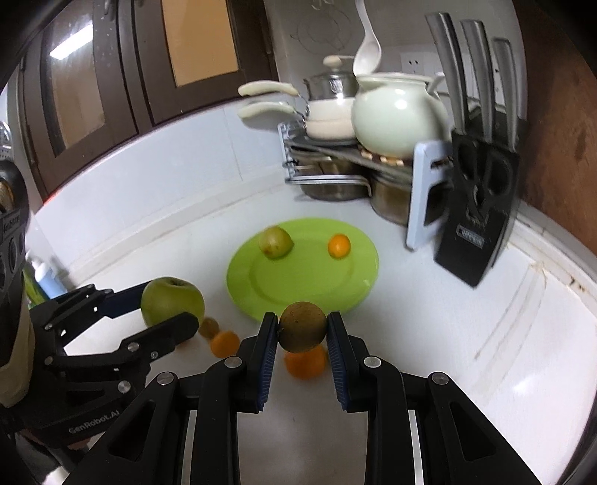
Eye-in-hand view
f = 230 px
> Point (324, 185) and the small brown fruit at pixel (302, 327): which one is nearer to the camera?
the small brown fruit at pixel (302, 327)
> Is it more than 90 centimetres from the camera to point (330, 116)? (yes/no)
no
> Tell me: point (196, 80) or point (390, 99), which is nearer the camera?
point (390, 99)
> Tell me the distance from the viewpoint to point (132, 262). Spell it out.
forty-four centimetres
